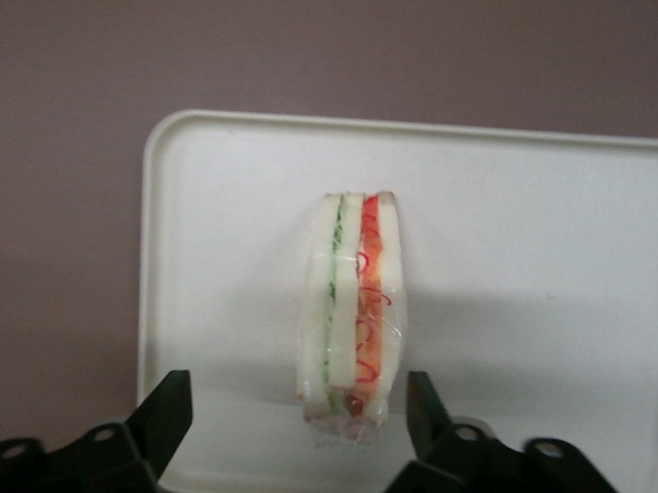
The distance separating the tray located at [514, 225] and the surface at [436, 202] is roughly 0.055 metres.
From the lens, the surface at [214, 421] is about 0.283 metres away.
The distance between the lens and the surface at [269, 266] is 0.274 metres.
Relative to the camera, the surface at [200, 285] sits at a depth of 0.276 metres.
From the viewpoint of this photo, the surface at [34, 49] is 0.269 metres away.
